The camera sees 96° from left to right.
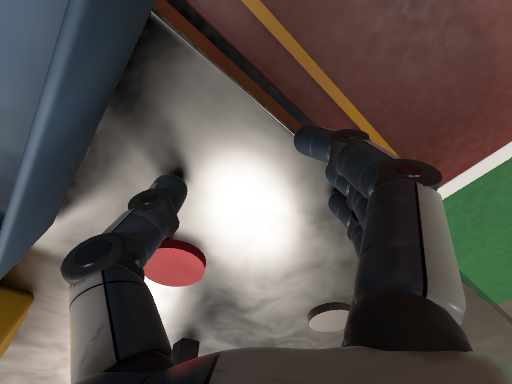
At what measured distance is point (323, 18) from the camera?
77.6 cm

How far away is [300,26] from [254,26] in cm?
15.8

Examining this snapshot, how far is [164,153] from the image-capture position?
13.0cm

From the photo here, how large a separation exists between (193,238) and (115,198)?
0.192 ft

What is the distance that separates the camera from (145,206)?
10.7 cm

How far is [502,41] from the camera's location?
839 mm

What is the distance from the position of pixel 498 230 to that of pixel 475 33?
128.9 centimetres

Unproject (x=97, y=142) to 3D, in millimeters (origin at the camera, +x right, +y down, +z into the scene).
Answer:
(-86, -27, 124)

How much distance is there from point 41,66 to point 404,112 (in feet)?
3.866

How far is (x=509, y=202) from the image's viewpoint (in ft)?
4.343

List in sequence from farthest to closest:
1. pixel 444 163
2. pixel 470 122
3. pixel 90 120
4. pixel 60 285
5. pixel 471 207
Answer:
pixel 471 207, pixel 444 163, pixel 470 122, pixel 60 285, pixel 90 120

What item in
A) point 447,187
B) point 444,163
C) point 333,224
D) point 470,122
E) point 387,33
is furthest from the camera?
point 447,187

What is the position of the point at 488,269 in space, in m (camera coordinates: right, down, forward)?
(1.750, 0.583, 1.725)

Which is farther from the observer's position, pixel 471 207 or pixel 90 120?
pixel 471 207

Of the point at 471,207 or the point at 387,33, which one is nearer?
the point at 387,33

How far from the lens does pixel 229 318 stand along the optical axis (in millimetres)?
248

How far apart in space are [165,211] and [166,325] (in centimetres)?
20.4

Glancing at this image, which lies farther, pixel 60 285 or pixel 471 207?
pixel 471 207

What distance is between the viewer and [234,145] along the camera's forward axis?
12.9 centimetres

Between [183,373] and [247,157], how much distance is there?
11.0 cm

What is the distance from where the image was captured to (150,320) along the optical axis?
0.220ft

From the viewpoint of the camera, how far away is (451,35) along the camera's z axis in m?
0.821

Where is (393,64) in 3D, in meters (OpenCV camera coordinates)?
(0.521, -0.483, 0.868)
